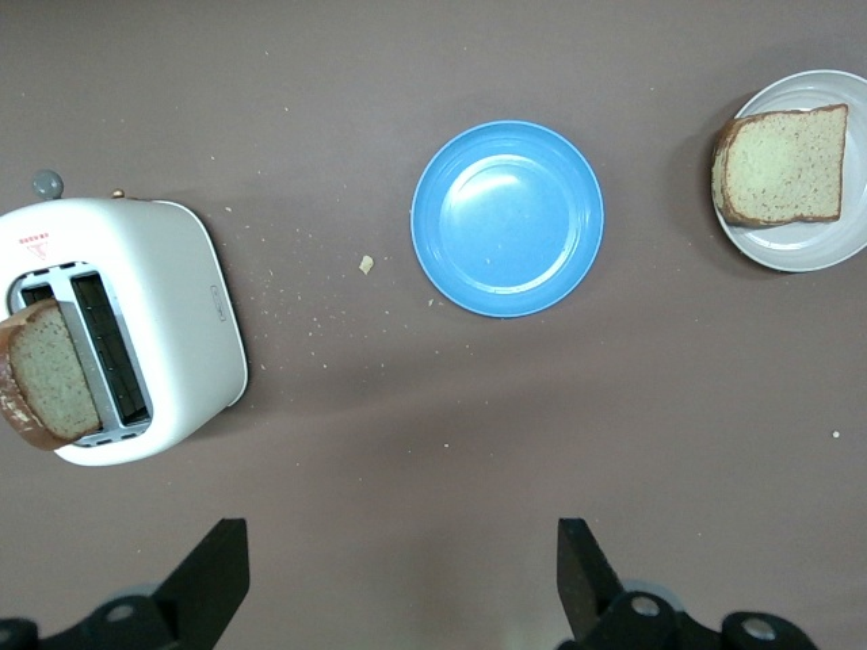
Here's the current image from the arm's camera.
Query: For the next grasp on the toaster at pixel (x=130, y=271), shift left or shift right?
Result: Left
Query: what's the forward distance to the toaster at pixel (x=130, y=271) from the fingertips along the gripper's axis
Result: About 10.2 in
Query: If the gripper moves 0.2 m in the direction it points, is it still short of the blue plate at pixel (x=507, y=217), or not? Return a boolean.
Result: True
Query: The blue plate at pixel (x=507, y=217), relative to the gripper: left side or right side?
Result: Right
